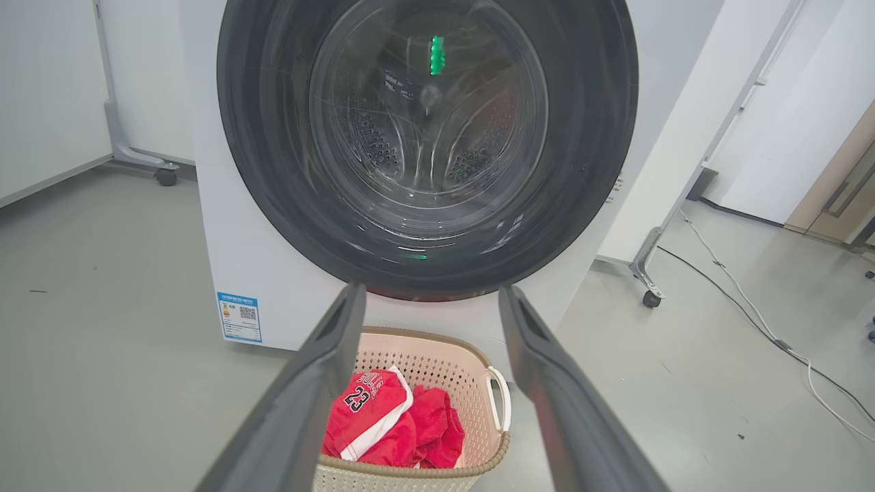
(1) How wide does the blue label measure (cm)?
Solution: 6.7 centimetres
